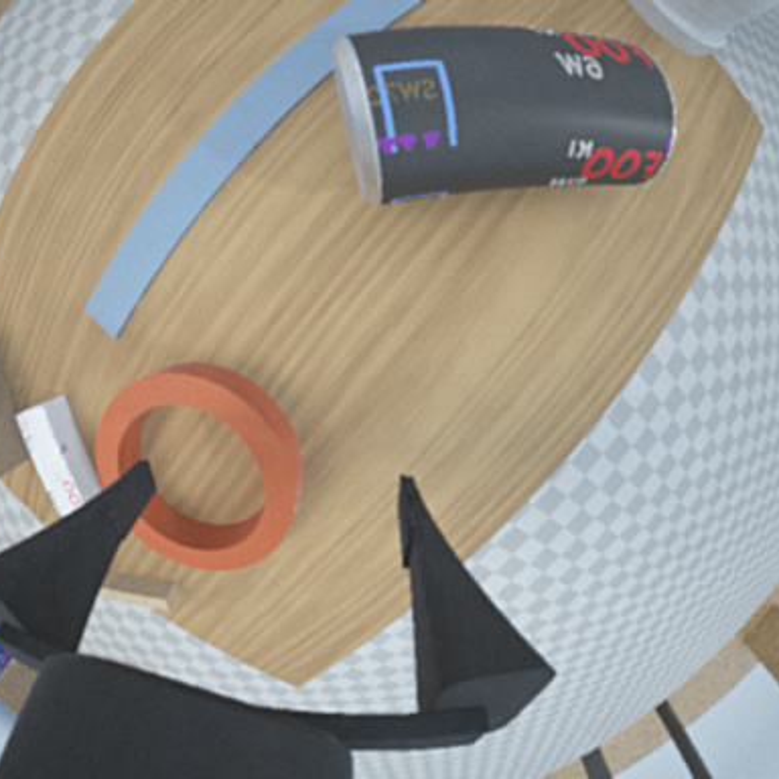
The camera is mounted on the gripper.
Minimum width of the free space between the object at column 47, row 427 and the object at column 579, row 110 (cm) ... 18.6
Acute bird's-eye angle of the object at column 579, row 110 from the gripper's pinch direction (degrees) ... 13
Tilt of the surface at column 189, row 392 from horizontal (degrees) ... 0
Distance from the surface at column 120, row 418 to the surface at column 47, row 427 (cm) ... 5.7
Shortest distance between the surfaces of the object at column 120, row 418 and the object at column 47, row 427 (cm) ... 2.4
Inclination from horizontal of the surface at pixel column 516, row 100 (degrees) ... 20
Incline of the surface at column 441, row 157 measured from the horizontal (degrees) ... 51
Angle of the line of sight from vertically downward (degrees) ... 15
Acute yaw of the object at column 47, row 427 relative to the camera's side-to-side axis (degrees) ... 77
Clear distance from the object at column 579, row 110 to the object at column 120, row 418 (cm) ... 9.0
